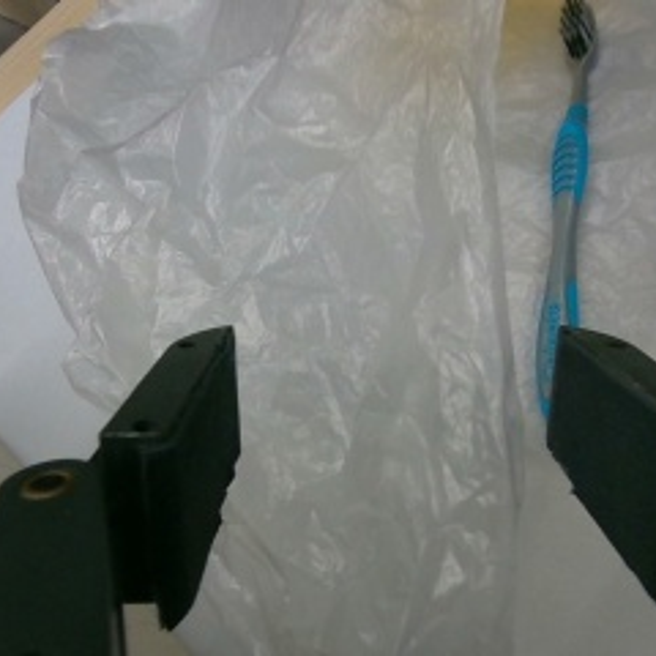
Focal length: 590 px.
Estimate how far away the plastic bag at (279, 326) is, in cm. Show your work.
Physical size ≈ 17.5 cm
Opposite edges: (75, 326), (507, 326)
Size in the image = 507 - 75 = 432 px
Distance from the camera = focal length * physical size / size in the image = 590 * 17.5 / 432 = 23.9 cm
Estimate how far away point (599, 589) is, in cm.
16.3
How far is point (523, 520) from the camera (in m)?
0.176
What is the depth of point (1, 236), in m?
0.298
